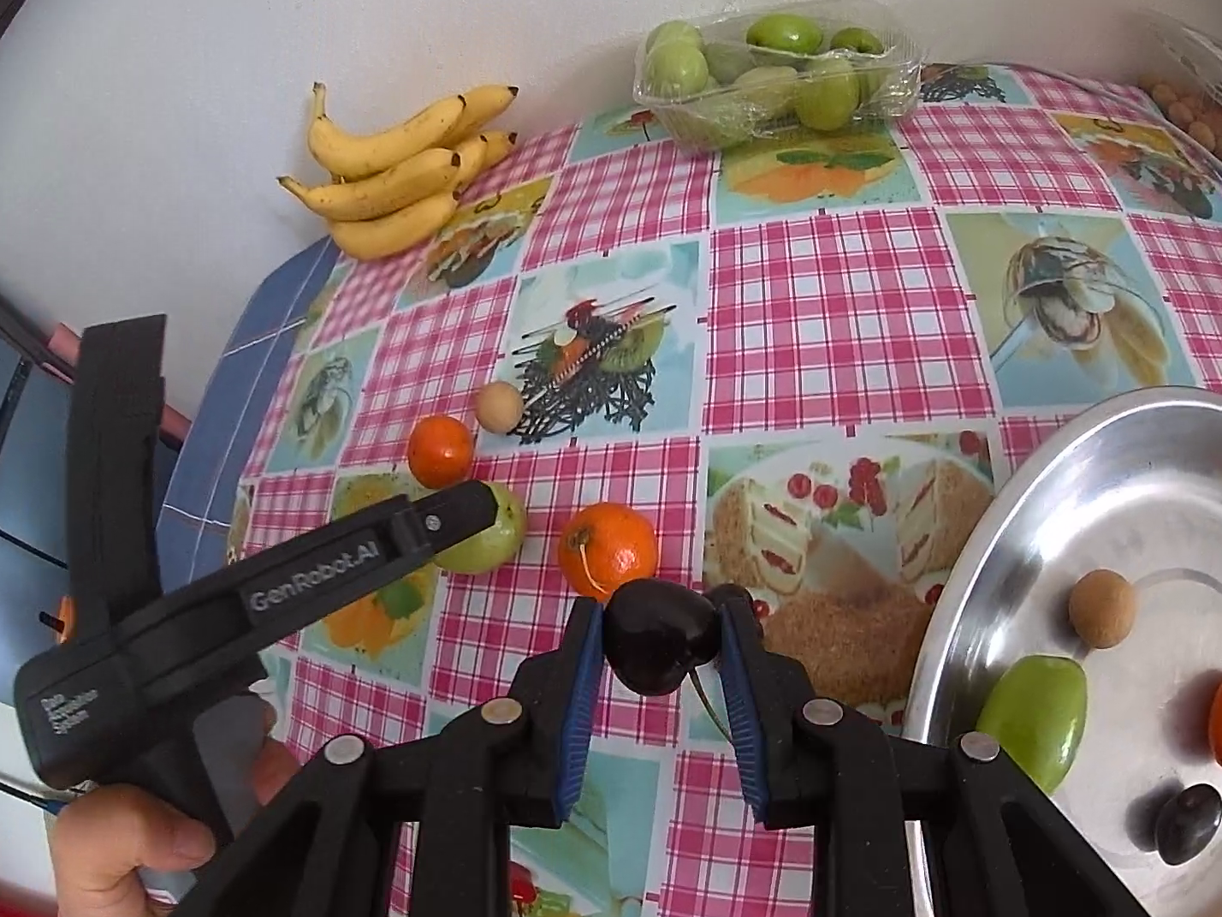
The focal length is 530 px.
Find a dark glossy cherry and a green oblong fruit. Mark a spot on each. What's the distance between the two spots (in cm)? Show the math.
Dark glossy cherry: at (661, 638), depth ≈ 11.1 cm
Green oblong fruit: at (1035, 718), depth ≈ 10.8 cm
Offset across the image ≈ 11.2 cm
Depth offset = 11.1 - 10.8 = 0.3 cm
Distance = √(offset across the image² + depth offset²) = √(11.2² + 0.3²) = 11.2 cm
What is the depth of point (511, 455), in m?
0.255
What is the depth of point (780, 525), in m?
0.193
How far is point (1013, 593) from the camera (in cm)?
14.5
